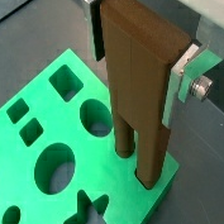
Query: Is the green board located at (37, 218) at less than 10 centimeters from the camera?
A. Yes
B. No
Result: B
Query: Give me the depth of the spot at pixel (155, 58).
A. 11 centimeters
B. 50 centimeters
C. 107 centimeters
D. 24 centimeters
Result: A
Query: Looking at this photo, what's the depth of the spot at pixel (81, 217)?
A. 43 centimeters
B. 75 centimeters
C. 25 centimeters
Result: C
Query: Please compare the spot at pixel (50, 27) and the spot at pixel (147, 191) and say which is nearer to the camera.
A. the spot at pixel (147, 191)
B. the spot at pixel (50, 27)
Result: A
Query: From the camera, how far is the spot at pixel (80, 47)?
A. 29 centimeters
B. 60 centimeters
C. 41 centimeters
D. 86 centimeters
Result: C
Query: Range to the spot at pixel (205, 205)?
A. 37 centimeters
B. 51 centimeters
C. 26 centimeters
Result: C
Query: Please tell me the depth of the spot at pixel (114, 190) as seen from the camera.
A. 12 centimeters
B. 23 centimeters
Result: B
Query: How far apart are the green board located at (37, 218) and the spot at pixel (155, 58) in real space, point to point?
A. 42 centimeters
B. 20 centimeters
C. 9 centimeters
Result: B
